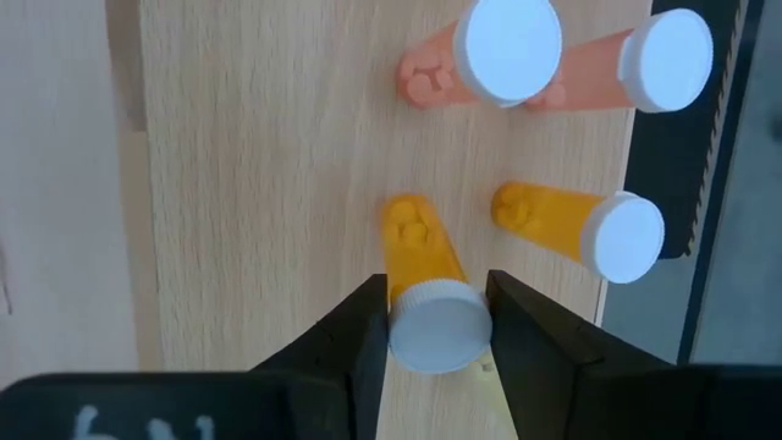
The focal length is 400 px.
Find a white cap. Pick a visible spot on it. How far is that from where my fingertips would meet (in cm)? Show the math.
Where the fingertips would meet: pixel (435, 289), depth: about 10.9 cm
White cap: pixel (441, 318), depth: about 9.7 cm
Ahead = object depth - fingertip depth = 9.7 - 10.9 = -1.2 cm
Right of the fingertips: about 0.0 cm
Down from the fingertips: about 0.5 cm
Total distance = sqrt(ahead^2 + right^2 + down^2) = sqrt((-1.2)^2 + 0.0^2 + 0.5^2) = 1.3 cm
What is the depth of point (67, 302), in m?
0.171
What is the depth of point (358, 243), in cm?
15.7
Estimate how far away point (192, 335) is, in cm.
14.6
